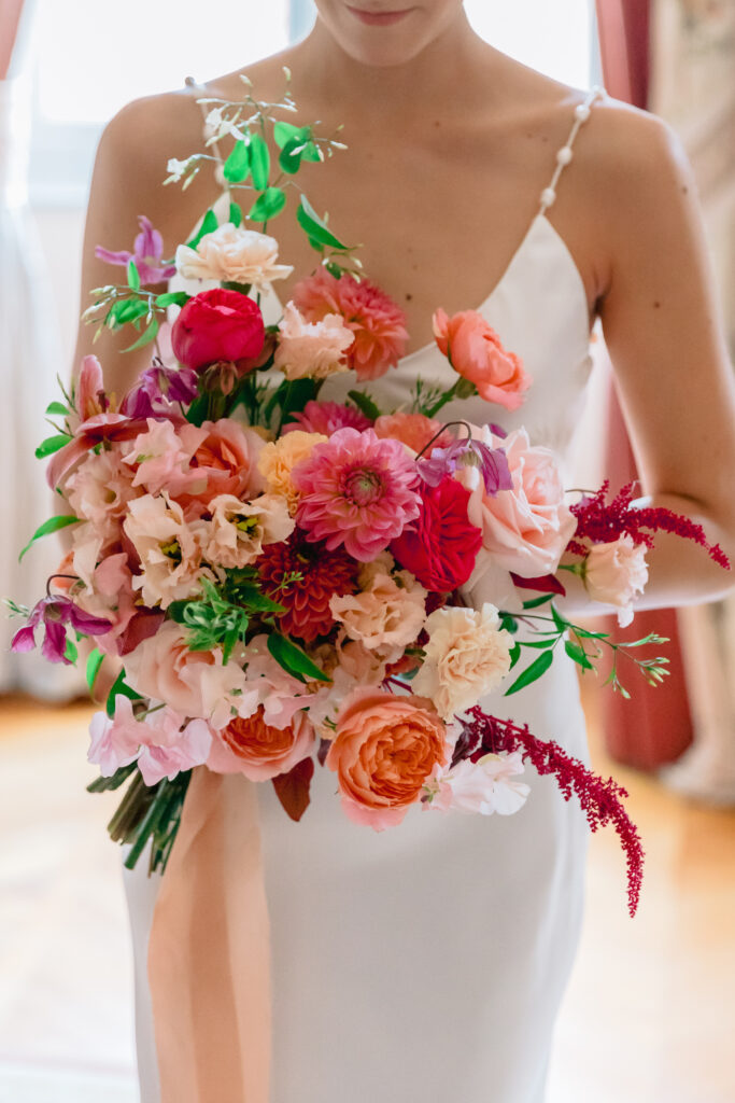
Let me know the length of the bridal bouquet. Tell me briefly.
Along its longest axis, the bridal bouquet measures 51.6 cm.
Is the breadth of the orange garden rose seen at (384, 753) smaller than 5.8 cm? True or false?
False.
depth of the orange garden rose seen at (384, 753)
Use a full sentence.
The depth at the orange garden rose seen at (384, 753) is 100.2 cm.
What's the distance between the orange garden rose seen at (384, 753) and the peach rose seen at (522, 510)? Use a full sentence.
Going straight from the orange garden rose seen at (384, 753) to the peach rose seen at (522, 510) covers 16.8 cm.
